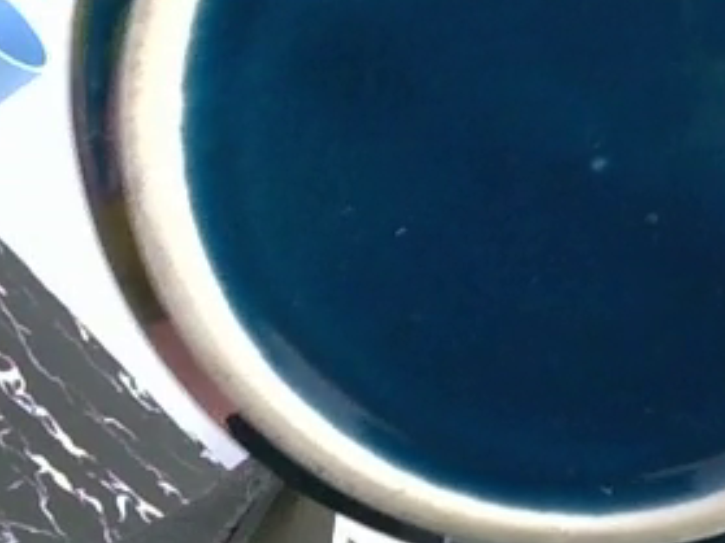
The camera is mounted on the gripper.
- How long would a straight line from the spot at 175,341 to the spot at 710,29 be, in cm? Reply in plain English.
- Roughly 4.9 centimeters.
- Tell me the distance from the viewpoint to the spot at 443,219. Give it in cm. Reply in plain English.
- Approximately 8.2 centimeters.
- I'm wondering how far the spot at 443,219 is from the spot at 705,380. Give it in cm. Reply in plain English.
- Around 2.5 centimeters, point to point.
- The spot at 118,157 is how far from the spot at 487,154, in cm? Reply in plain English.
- Somewhere around 2.8 centimeters.
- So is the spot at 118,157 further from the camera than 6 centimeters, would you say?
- Yep
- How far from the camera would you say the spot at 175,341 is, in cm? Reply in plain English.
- 8.5 centimeters from the camera.
